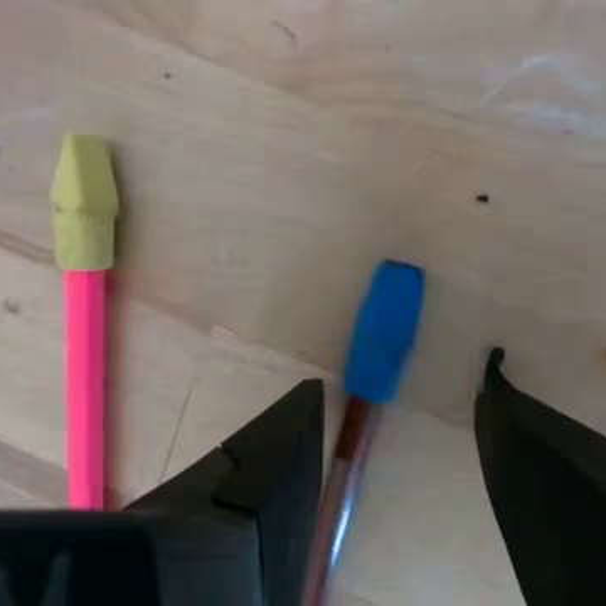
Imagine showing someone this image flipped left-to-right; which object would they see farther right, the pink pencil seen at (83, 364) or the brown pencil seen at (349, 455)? The pink pencil
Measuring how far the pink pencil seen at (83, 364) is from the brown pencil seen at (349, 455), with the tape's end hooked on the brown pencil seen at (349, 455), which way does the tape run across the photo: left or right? Left
